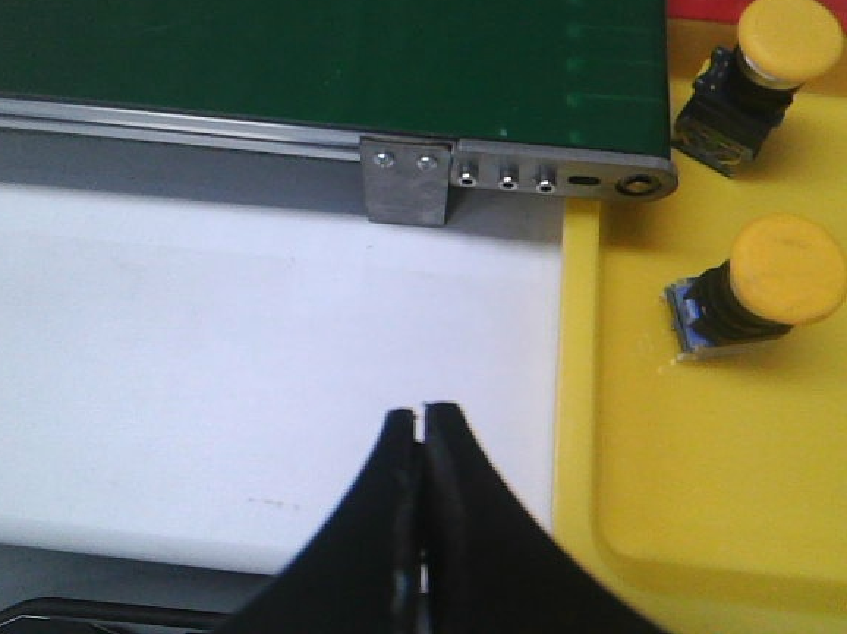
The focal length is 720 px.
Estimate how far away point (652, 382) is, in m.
0.295
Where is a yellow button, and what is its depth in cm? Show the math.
Location: (787, 261)
Endpoints: (789, 214), (789, 324)
Size in the image = 324 - 214 = 110 px
True size ≈ 3.7 cm
Depth = focal length · true size / size in the image = 720 · 3.7 / 110 = 24.2 cm
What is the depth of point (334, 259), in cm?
31.2
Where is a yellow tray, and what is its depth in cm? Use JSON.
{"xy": [726, 483], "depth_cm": 28.1}
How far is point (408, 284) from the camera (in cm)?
30.9
